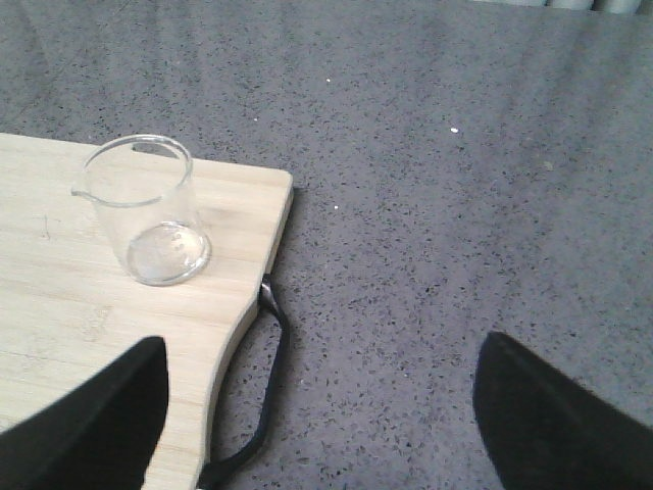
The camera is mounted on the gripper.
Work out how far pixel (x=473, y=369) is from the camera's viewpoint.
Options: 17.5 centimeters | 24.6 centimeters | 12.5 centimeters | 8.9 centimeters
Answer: 24.6 centimeters
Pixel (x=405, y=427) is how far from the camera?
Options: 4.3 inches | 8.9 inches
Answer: 8.9 inches
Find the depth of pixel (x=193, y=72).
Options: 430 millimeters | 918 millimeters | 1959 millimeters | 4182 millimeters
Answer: 430 millimeters
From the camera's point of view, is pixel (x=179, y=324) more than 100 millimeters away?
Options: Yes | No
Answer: Yes
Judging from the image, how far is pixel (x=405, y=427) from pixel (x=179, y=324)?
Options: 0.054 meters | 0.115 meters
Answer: 0.115 meters
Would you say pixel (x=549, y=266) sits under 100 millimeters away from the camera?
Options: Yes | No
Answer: No
